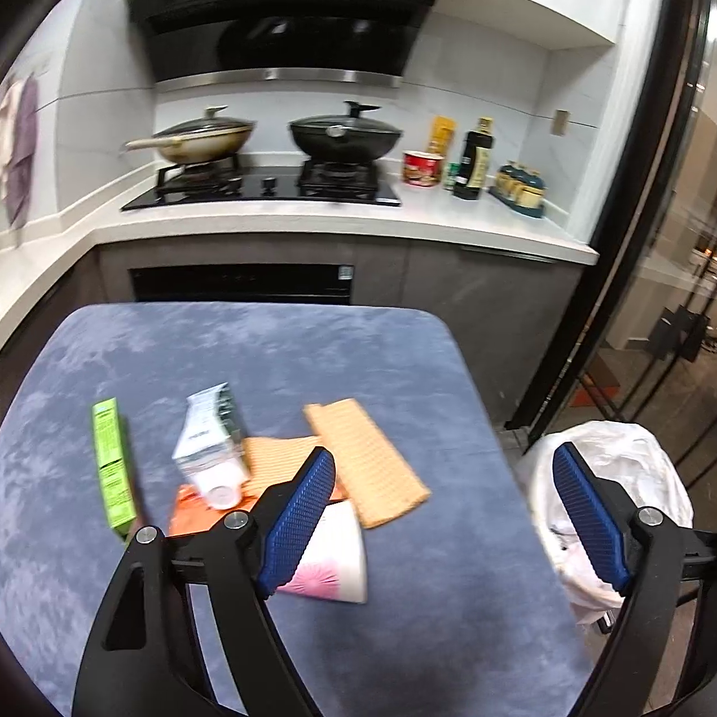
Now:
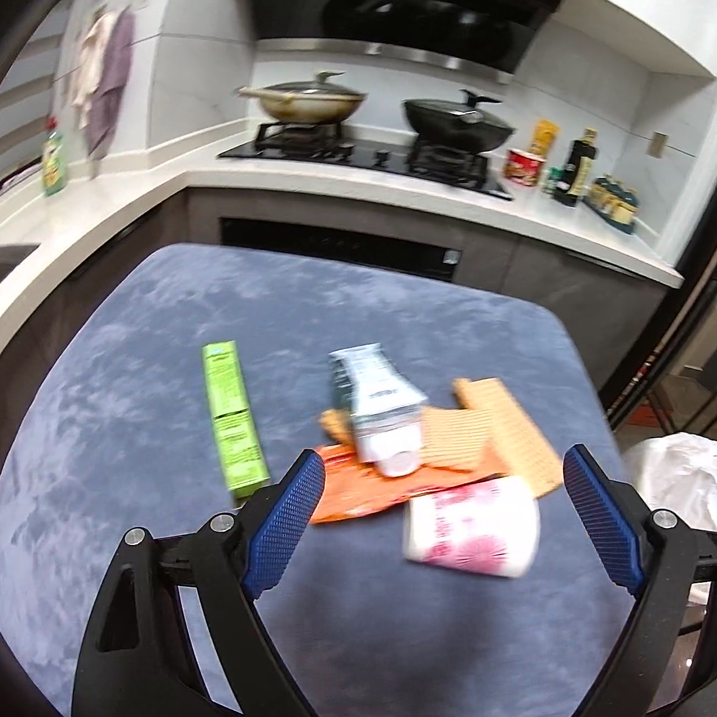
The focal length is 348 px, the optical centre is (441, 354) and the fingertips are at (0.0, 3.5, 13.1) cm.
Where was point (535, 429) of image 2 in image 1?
[389, 447]
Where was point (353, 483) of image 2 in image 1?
[200, 516]
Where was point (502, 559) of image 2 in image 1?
[334, 585]
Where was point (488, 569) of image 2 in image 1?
[325, 594]
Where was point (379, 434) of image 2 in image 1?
[201, 472]
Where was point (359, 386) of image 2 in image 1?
[186, 429]
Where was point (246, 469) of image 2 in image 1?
[121, 510]
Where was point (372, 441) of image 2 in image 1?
[197, 479]
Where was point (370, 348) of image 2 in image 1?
[217, 388]
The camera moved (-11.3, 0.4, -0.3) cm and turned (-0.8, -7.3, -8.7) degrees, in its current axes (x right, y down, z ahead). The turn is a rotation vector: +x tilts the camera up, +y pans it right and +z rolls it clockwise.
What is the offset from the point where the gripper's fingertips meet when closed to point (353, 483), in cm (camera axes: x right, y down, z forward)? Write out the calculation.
Match in image 1: (200, 516)
Lens distortion: too large to triangulate
Depth ~ 22.1 cm
Right of the camera ~ -5.9 cm
Down from the camera ~ 8.8 cm
From the fingertips = (right, down, depth) - fingertips = (-5.9, 8.8, 22.1) - (0.0, 3.5, 13.1) = (-5.9, 5.3, 9.0) cm
Would closing now pinch that exact spot? no
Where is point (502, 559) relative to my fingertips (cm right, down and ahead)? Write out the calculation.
Match in image 1: (334, 585)
Lens distortion: too large to triangulate
Depth ~ 20.7 cm
Right of the camera ~ 4.3 cm
Down from the camera ~ 14.2 cm
From the fingertips = (right, down, depth) - fingertips = (4.3, 14.2, 20.7) - (0.0, 3.5, 13.1) = (4.3, 10.7, 7.6) cm
Would closing now pinch that exact spot? no
